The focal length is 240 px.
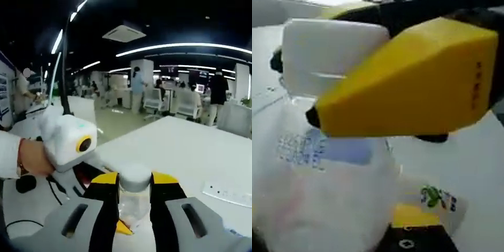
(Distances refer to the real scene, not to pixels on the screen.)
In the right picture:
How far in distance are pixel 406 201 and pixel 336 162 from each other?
15.7 cm

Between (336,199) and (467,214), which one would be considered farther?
(467,214)

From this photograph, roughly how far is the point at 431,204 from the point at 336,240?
163mm

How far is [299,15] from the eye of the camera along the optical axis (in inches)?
93.14

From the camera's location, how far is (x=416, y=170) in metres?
0.359

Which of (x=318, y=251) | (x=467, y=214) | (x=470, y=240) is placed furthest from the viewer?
(x=467, y=214)

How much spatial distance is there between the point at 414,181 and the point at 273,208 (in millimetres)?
171

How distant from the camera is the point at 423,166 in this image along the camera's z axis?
37.8cm

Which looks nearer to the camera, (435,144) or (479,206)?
(479,206)

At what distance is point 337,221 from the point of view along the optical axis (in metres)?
0.076

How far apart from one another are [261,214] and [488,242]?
282mm

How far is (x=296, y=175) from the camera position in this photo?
7.5 cm

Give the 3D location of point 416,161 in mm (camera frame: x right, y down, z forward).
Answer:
(62, 57, 384)

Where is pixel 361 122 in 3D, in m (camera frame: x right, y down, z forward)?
(-0.004, -0.001, 0.056)

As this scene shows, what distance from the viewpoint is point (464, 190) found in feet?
1.129

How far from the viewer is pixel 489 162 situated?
44.3cm

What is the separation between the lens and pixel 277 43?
0.887m

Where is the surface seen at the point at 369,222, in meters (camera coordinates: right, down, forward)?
(-0.002, 0.034, 0.081)

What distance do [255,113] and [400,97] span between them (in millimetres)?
379

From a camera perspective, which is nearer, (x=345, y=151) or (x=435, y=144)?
(x=345, y=151)

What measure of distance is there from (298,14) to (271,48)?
6.259 ft

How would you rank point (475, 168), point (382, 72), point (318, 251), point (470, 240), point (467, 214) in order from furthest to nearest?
point (475, 168) → point (467, 214) → point (470, 240) → point (318, 251) → point (382, 72)

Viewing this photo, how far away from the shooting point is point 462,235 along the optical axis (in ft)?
0.859
